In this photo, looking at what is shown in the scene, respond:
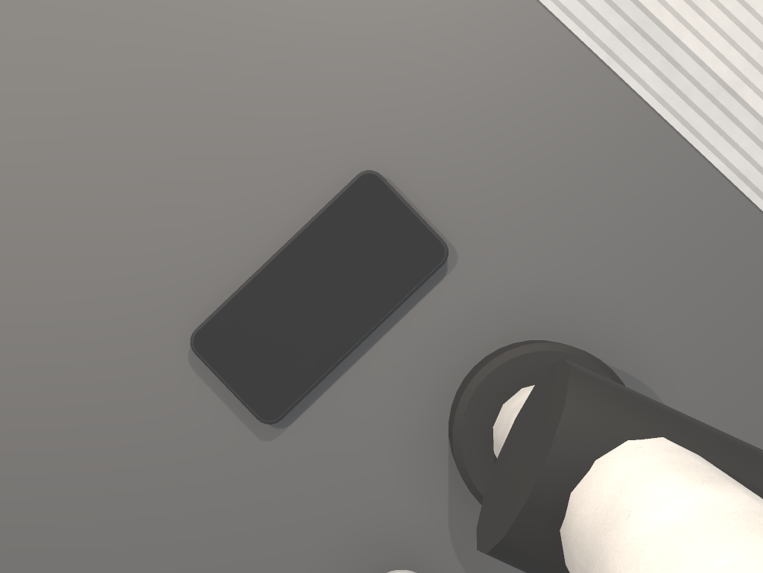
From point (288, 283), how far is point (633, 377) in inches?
7.85

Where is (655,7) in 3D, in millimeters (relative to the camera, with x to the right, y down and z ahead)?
(382, -390, 1262)

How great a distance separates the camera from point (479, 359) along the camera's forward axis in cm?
50.6

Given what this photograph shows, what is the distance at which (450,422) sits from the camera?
0.491 m

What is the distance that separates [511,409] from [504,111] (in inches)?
6.72

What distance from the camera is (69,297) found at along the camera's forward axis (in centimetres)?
50.5

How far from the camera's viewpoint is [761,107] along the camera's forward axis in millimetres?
1261

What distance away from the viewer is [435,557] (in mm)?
505

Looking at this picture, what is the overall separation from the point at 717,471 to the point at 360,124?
0.304m

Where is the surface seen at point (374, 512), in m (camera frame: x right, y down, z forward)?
(-0.004, 0.126, 0.505)

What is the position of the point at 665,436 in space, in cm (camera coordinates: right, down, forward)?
(9.5, 5.0, 30.1)

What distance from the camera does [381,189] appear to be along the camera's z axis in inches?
19.62

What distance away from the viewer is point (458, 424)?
47.2cm

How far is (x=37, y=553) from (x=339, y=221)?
25.0cm

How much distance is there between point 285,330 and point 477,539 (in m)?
0.200

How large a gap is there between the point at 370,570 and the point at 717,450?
0.835ft

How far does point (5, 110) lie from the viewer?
50.6 centimetres

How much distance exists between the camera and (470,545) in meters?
0.505
